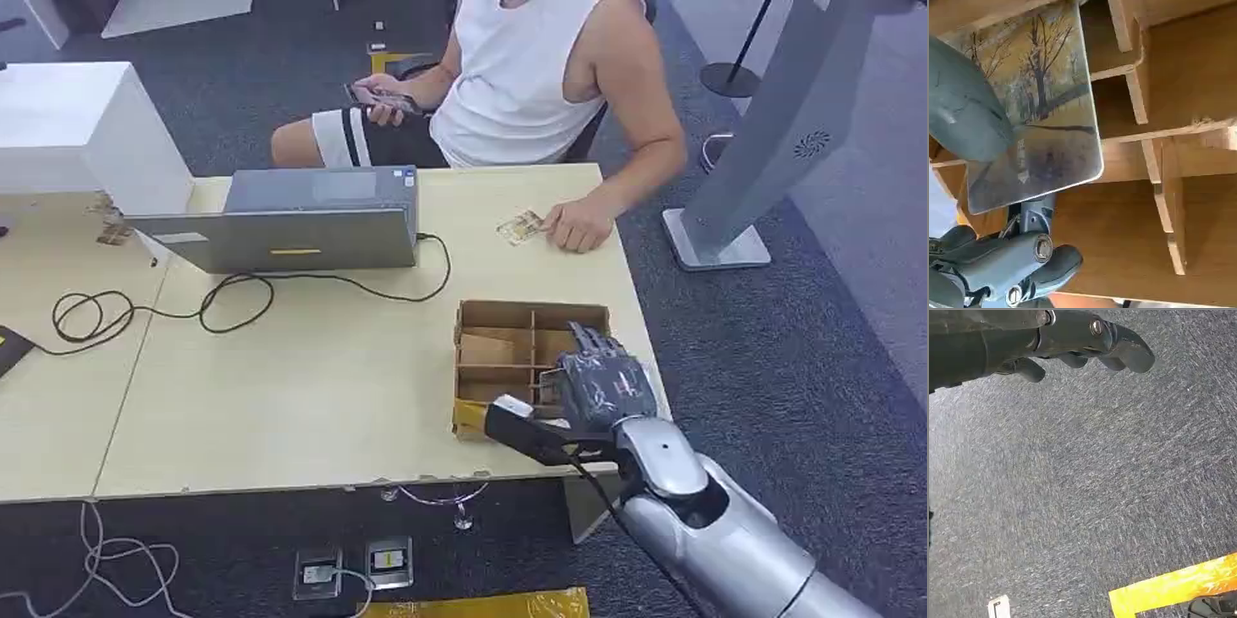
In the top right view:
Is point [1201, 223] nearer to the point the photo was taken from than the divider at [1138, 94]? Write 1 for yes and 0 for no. 0
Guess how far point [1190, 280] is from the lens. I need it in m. I'd estimate 0.200 m.
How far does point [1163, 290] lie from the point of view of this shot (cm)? Looks like 20.1 cm.
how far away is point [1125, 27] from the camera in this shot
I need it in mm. About 124 mm.
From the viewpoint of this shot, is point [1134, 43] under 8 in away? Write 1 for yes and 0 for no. 1
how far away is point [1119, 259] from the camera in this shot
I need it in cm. It's about 22.0 cm away.
